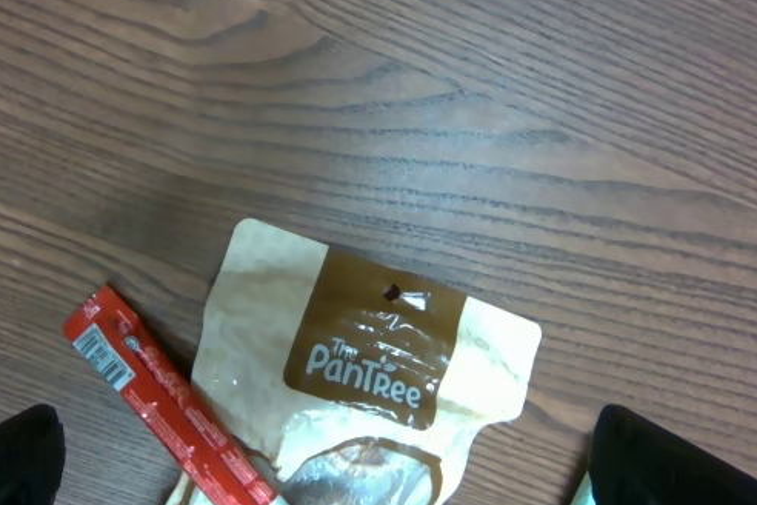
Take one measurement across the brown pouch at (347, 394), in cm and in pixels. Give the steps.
Physical size: about 13.4 cm
Edges: (200, 345), (473, 437)
Size in pixels = sqrt((473 - 200)^2 + (437 - 345)^2) = 288 px
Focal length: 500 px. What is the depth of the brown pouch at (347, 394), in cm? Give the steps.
Depth = focal length * physical size / size in pixels = 500 * 13.4 / 288 = 23.3 cm
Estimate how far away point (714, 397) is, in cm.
25.1
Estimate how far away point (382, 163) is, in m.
0.229
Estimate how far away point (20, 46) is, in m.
0.217
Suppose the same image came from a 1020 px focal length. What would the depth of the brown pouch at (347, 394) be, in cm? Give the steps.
Depth = focal length * physical size / size in pixels = 1020 * 13.4 / 288 = 47.5 cm
